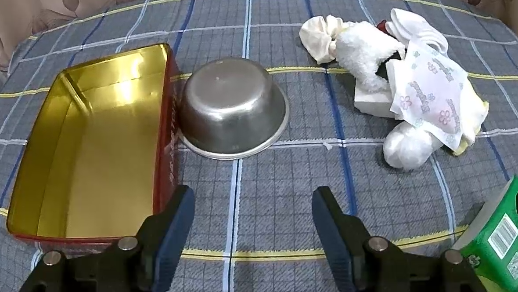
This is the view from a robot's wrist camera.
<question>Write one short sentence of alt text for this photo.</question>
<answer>An open tin, an upturned metal bowl and a pile of white items lie on a checked cloth in front of a gripper.</answer>
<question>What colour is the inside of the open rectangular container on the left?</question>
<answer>Shiny gold</answer>
<question>How broad is the upturned steel bowl at 233,107? In millimetres, please. Roughly is fine. Return JSON.</question>
<answer>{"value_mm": 119}</answer>
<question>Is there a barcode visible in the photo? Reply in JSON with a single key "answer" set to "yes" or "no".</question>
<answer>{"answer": "yes"}</answer>
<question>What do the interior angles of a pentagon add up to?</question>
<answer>The interior angles of a pentagon add up to 540 degrees.</answer>
